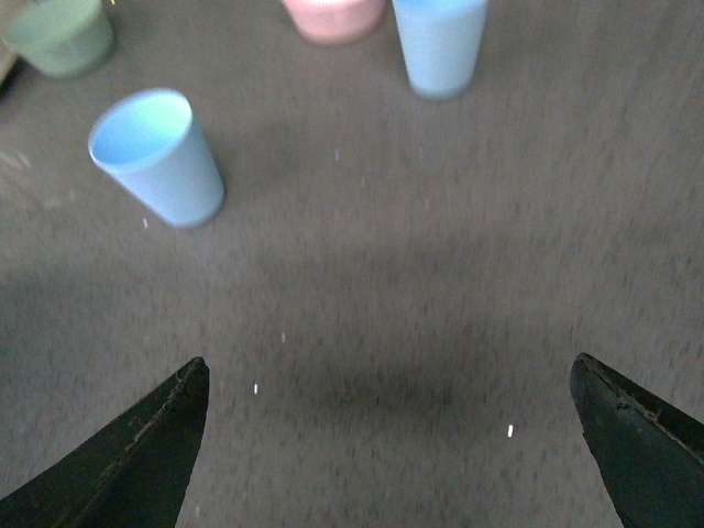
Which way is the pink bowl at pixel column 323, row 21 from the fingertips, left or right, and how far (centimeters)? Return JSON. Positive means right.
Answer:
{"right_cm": -3.8}
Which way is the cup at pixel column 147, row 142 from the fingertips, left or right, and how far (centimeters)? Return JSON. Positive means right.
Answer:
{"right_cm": -17.3}
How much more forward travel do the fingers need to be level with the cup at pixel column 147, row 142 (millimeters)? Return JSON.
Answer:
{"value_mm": 277}
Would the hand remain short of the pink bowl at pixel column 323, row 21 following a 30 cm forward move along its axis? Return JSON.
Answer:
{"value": true}
